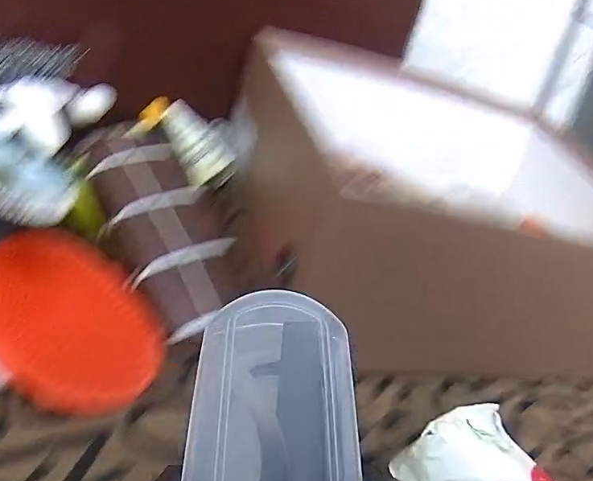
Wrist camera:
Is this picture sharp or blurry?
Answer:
Blurry, especially in the background
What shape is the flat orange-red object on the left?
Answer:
Round, like a disc
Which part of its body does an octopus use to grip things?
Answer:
An octopus grips things with the suckers on its arms.
How far off is the cardboard box at column 450, row 238 from the surface at column 214, row 198?
Answer:
8.2 inches.
How far is the cardboard box at column 450, row 238 from me, looking through this camera?
Answer:
11.2 inches.
For this image, determine the depth of the surface at column 10, row 113.
Answer:
13.0 inches.
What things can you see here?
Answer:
A brown box, an orange-red disc, a brown object with white stripes, a crumpled white item and a clear plastic piece
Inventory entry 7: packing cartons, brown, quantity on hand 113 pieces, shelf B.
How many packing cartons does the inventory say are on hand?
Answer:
The inventory lists 113 pieces on hand.
How far is the spot at column 63, row 318 away from the surface at column 280, row 187?
Answer:
5.7 inches.
